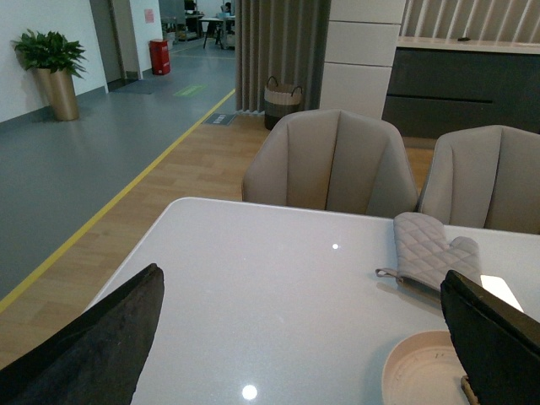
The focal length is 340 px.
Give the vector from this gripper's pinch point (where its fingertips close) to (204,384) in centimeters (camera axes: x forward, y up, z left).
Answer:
(32.9, -20.7, 9.2)

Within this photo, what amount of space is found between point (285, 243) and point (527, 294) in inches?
17.47

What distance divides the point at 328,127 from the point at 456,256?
47.0 cm

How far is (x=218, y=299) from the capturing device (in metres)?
0.559

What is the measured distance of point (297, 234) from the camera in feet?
2.390

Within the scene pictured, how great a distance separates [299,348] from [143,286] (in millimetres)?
440

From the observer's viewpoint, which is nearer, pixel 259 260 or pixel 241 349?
pixel 241 349

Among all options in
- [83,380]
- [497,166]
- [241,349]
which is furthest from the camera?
[497,166]

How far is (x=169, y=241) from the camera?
2.283 feet

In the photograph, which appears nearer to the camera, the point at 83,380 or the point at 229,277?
the point at 83,380

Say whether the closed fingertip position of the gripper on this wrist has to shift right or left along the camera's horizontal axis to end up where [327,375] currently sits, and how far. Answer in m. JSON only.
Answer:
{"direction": "right", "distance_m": 0.069}

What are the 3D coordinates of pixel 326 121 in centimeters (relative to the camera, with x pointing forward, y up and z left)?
(92.2, 23.5, -15.5)

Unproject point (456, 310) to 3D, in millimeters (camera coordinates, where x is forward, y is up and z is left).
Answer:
(92, -29, -52)

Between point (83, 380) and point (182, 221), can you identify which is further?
point (182, 221)

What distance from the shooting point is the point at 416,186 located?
871 millimetres

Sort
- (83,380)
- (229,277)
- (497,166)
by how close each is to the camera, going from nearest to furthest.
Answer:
(83,380) < (229,277) < (497,166)

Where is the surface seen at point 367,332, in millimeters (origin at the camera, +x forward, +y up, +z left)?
(510, -190, -149)

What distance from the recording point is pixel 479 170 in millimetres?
883

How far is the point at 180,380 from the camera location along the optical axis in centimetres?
43.5

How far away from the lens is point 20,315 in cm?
139.4

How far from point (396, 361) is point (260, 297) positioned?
22.8 cm

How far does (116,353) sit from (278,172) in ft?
2.930

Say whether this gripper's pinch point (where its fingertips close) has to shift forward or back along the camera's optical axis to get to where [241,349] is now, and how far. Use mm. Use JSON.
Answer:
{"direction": "forward", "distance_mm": 376}

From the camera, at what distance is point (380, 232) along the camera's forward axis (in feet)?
2.435

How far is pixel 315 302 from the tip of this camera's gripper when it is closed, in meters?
0.482

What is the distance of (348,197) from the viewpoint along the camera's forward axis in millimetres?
986

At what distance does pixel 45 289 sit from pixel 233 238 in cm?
127.9
